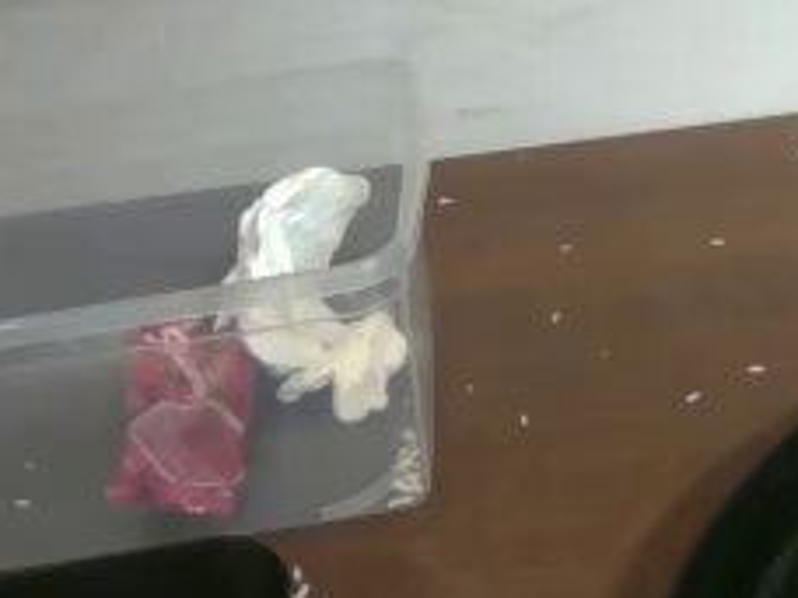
**The white tissue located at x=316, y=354 is where the red wrapper has to end up. Which way does it move, left or right?**
right

**Does the red wrapper span less than 2 cm in width? True or false?**
false

